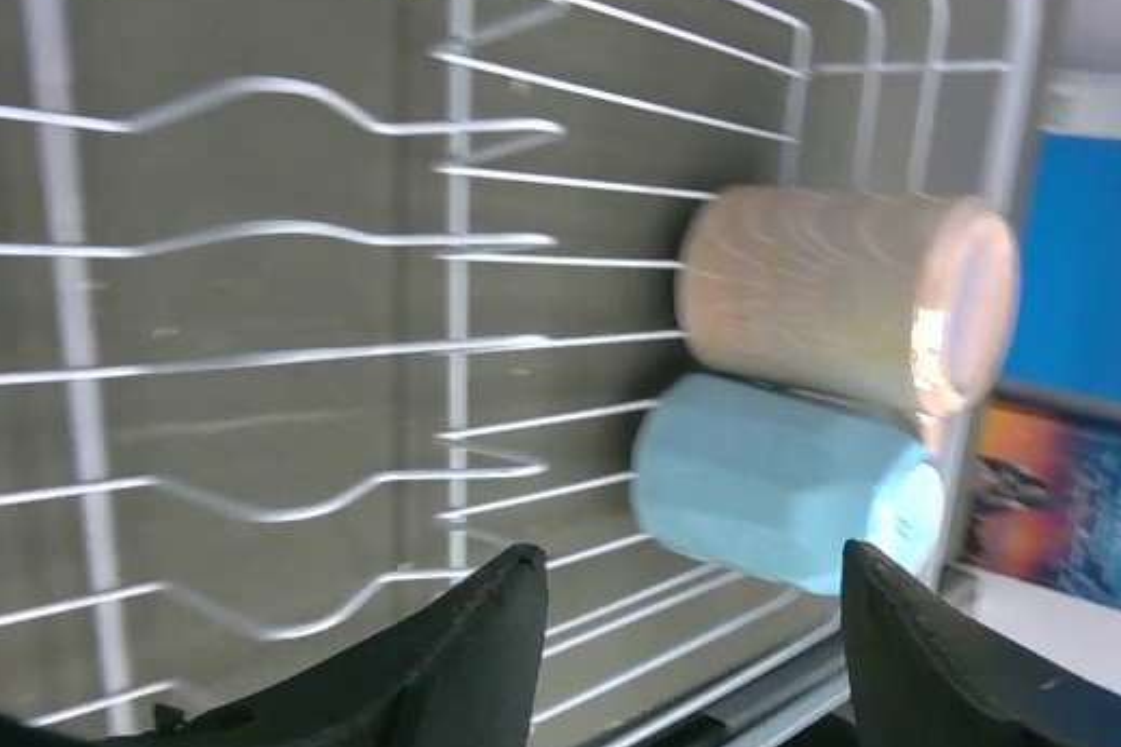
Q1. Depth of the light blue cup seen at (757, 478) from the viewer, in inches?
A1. 12.9

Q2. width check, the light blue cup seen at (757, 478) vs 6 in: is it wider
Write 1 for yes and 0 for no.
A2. 0

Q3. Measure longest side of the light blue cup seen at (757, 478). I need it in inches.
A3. 5.1

